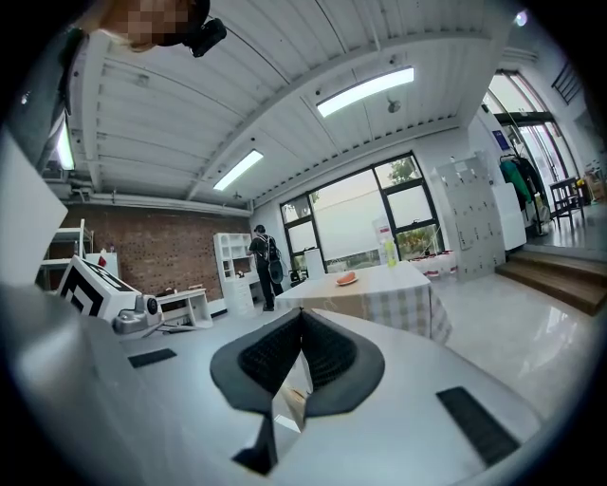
Operator: Give me the depth of the table at pixel x=379, y=285. (Unit: centimeters) Number only.
Robot: 60
Operator: Guess how far point x=350, y=221 is from the lens. (Unit: centimeters) Number only.
Robot: 311
Operator: When you look at this picture and think about how far things are from the camera, which would you say is nearer, point x=257, y=146 or point x=189, y=227?
Robot: point x=257, y=146
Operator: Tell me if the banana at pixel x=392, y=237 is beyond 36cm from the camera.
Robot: No banana in view.
